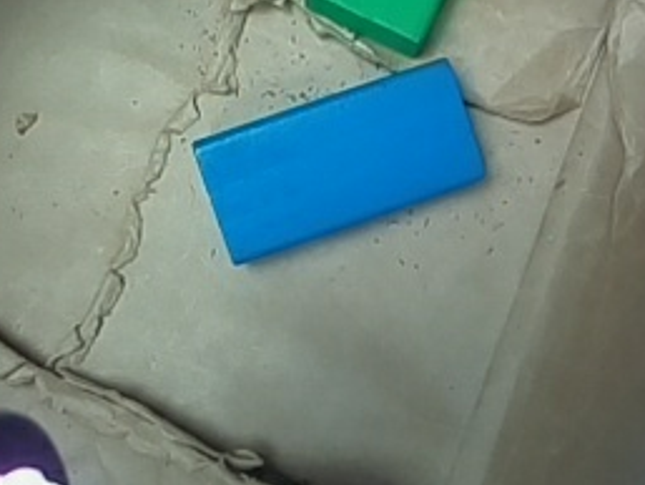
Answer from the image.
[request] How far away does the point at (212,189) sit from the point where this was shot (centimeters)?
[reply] ~19.8cm
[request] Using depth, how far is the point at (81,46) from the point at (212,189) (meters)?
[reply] ~0.058m
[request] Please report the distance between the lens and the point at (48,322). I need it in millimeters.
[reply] ~215mm
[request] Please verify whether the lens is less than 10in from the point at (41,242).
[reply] yes
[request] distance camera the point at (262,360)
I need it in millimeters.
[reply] ~211mm
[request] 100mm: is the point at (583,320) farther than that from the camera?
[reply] yes
